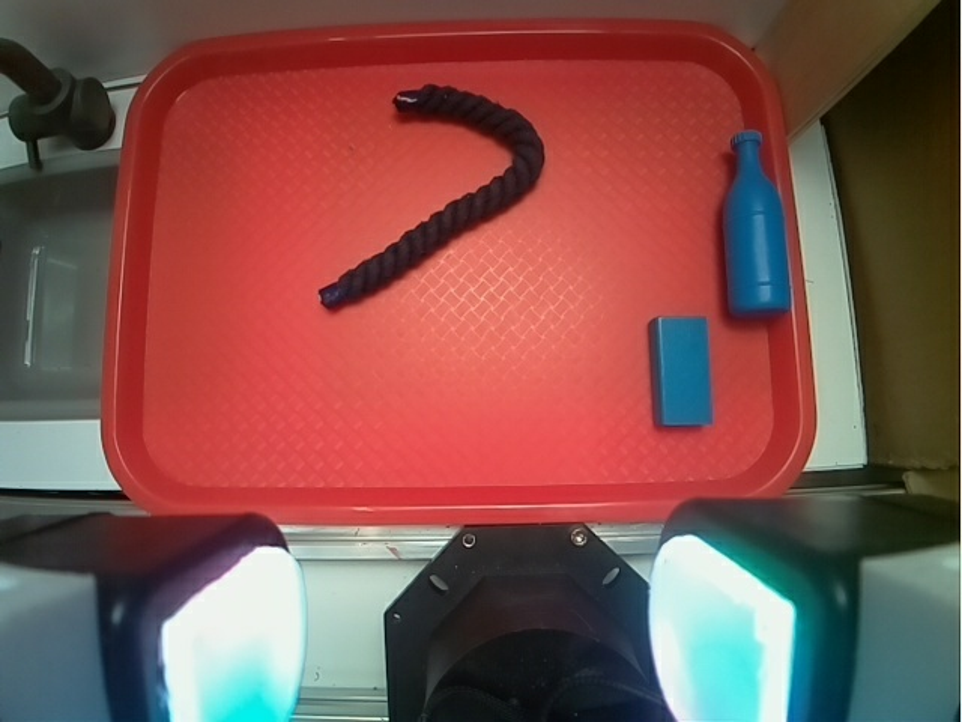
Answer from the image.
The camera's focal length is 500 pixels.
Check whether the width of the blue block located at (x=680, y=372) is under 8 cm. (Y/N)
Y
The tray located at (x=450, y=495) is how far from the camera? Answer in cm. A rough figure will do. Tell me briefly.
The depth of the tray located at (x=450, y=495) is 28 cm.
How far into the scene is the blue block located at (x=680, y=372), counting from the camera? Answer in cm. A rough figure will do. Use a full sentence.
The blue block located at (x=680, y=372) has a depth from the camera of 29 cm.
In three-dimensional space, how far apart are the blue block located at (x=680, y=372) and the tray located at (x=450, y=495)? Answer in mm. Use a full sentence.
distance from the blue block located at (x=680, y=372) to the tray located at (x=450, y=495) is roughly 152 mm
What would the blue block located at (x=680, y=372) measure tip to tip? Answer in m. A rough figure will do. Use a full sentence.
The actual length of the blue block located at (x=680, y=372) is close to 0.06 m.
